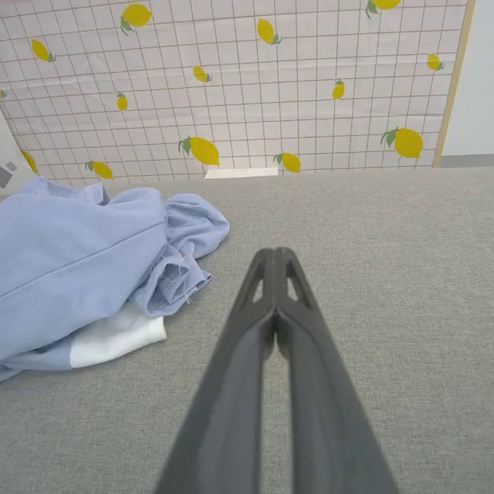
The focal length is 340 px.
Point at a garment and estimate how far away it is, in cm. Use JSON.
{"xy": [72, 252], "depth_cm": 23.9}
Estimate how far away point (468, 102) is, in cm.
103.9
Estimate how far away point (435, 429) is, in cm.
20.1
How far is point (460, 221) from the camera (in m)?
0.355
